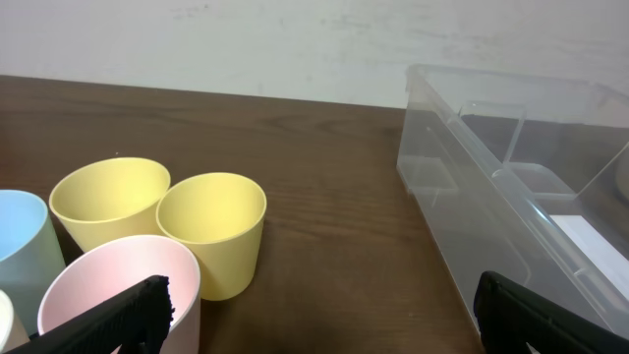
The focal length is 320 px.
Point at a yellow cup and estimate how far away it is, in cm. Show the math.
Pixel: (212, 206)
Opposite edges: (192, 177), (252, 276)
Size in the image = √((252 − 192)² + (276 − 177)²) = 116 px
Actual size ≈ 9.5 cm
Depth = focal length × actual size ÷ size in the image = 320 × 9.5 ÷ 116 = 26.2 cm
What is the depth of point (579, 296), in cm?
15.3
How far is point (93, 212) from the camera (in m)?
0.259
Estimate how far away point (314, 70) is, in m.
0.575
